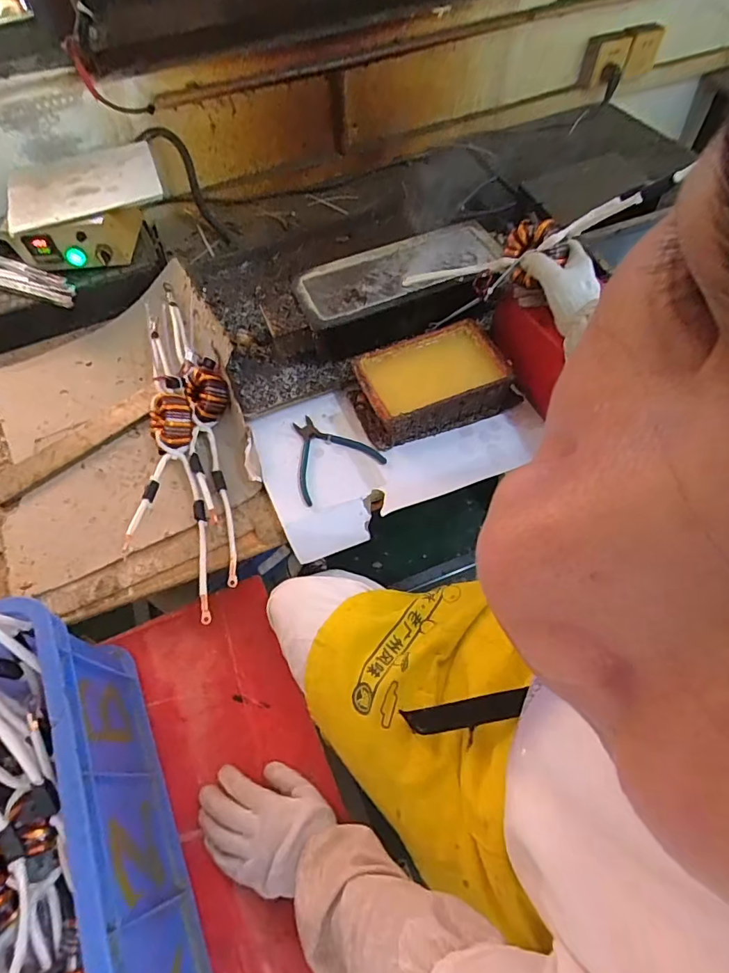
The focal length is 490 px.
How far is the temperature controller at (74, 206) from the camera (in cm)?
90.0
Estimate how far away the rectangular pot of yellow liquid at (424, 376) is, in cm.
71.8
